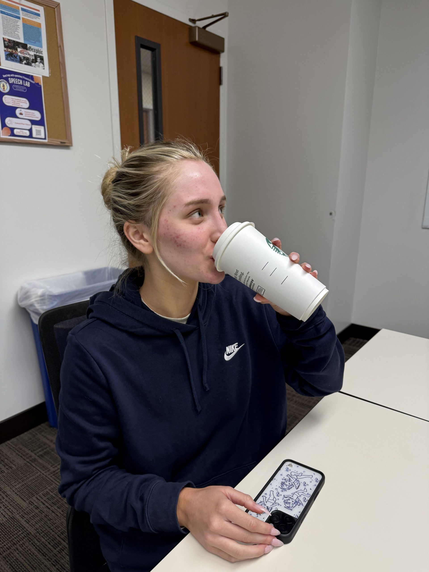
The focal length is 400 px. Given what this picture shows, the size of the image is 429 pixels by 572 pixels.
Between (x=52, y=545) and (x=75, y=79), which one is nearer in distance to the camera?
(x=52, y=545)

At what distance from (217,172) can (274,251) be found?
8.15ft

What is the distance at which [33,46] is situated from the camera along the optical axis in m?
1.79

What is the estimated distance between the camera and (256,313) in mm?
987

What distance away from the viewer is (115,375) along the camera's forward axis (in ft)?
2.53

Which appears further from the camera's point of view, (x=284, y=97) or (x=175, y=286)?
(x=284, y=97)

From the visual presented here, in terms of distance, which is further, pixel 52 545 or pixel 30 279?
pixel 30 279

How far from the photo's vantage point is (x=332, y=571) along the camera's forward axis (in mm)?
554

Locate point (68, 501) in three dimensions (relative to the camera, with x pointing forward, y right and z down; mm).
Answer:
(744, -274, 406)

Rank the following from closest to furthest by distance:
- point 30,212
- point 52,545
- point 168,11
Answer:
1. point 52,545
2. point 30,212
3. point 168,11

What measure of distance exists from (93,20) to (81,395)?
2.05 metres

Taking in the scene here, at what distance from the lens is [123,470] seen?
2.48 feet

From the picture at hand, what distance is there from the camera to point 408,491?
27.1 inches

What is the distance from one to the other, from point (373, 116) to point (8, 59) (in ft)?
7.58

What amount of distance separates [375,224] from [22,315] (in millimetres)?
2430

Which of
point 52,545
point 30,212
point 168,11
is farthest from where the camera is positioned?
point 168,11

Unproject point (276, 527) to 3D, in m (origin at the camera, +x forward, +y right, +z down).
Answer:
(0.62, 0.10, 0.38)

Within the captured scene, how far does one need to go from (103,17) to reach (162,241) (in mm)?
1865

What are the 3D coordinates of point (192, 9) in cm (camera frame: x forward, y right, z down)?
(258, -14, -180)

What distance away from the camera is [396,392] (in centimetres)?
99

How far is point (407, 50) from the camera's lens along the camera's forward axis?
259 cm

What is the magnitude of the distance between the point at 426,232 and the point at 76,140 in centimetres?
230

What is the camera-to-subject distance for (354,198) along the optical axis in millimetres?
2828
